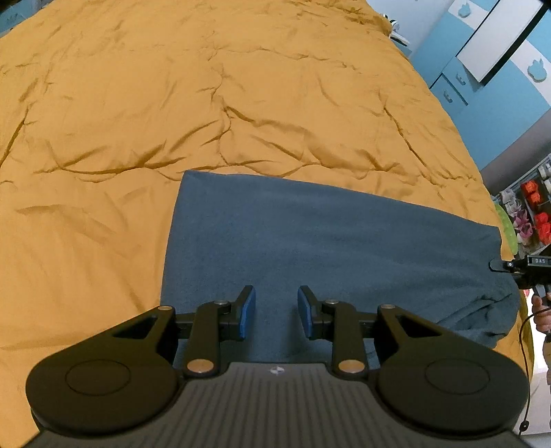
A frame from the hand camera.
Can you tell how far the orange bed at (172, 103) is from the camera (cm)?
around 31.3 cm

Which one's further back, the spot at (222, 24) or the folded blue pants at (309, 241)?
the spot at (222, 24)

I'd like the distance from the camera to the spot at (231, 235). Report lengths in cm.
around 21.5 cm

Distance from camera to the spot at (338, 116): does it exceed 20 cm?
yes

is the camera less than 110 cm away from the spot at (315, 14)
yes

Range to the spot at (291, 155) (cm)?
around 32.3 cm

